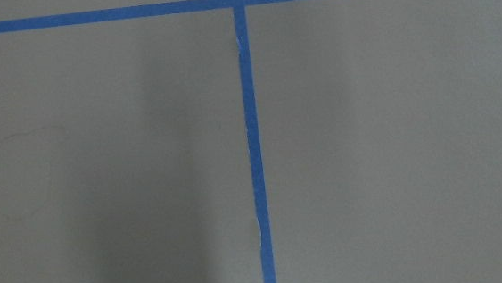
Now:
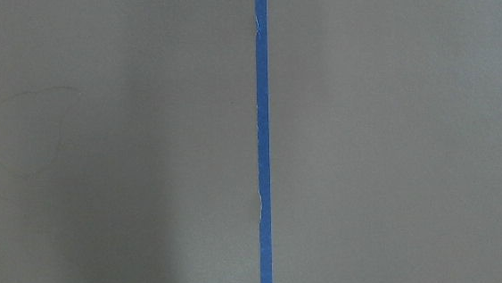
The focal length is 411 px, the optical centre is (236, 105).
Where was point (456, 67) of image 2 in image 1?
[454, 68]
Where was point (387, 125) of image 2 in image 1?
[386, 137]
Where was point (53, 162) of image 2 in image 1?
[46, 203]
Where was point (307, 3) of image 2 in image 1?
[288, 18]
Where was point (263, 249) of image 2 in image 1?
[266, 278]
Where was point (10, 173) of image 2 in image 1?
[6, 218]
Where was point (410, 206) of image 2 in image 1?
[420, 221]
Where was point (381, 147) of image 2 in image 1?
[381, 161]
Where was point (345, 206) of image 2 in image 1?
[349, 227]
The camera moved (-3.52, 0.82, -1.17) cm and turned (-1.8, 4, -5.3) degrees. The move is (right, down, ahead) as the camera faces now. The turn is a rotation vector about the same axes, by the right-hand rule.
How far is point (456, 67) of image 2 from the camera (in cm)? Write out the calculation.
Match in image 1: (454, 68)
Lens distortion: small
Without the rotation = (454, 68) rotated by (1.8, -4, 5.3) degrees = (422, 75)
Shift in x = 422 - 456 = -34 px
Pixels from centre = 422 - 236 = 186 px
Depth = (focal length · move right - pixels from centre · move ahead) / shift = (411 · (-3.52) - 186 · (-1.17)) / (-34) = (-1446.72 - (-217.62)) / (-34) = -1229.1 / (-34) = 36.1 cm
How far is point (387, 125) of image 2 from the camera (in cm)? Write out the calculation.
Match in image 1: (386, 137)
Lens distortion: small
Without the rotation = (386, 137) rotated by (1.8, -4, 5.3) degrees = (351, 136)
Shift in x = 351 - 387 = -36 px
Pixels from centre = 351 - 236 = 115 px
Depth = (focal length · move right - pixels from centre · move ahead) / shift = (411 · (-3.52) - 115 · (-1.17)) / (-36) = (-1446.72 - (-134.55)) / (-36) = -1312.17 / (-36) = 36.4 cm
